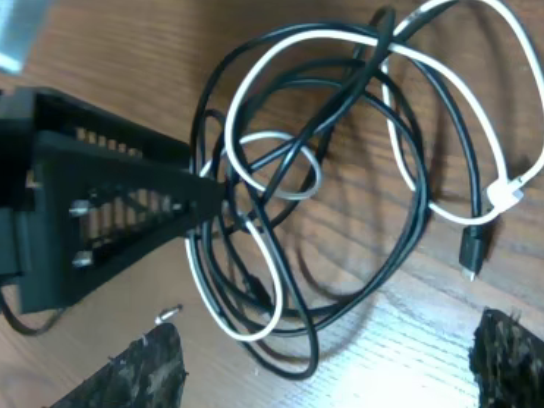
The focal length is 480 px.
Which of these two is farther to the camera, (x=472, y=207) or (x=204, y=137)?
(x=204, y=137)

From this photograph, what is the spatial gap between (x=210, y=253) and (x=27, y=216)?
15.7cm

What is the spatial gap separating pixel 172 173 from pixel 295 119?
115mm

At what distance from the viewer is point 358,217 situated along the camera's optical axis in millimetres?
269

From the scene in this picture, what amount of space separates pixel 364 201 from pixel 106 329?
24.7 cm

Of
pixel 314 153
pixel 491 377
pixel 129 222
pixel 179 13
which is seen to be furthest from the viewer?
pixel 179 13

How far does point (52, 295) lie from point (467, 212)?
188 mm

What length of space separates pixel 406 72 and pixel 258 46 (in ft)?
0.338

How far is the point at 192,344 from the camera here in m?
0.343

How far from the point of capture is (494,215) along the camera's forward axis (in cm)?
22.1

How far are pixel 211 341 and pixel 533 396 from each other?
0.934 ft

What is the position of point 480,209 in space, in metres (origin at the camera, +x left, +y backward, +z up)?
(-0.103, -0.226, -0.003)

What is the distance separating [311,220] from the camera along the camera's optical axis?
28.7 centimetres

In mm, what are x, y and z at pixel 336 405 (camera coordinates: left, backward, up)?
(-38, -278, -117)

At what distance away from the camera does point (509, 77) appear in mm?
222

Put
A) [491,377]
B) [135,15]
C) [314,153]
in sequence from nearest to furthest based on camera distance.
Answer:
1. [491,377]
2. [314,153]
3. [135,15]

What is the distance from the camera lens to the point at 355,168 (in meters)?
0.270

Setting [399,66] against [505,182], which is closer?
[505,182]

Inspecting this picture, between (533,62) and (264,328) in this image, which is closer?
(533,62)

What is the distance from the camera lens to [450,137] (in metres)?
0.239

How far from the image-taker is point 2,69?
173mm

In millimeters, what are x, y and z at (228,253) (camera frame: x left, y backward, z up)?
(28, -322, -32)

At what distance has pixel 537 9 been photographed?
0.703ft
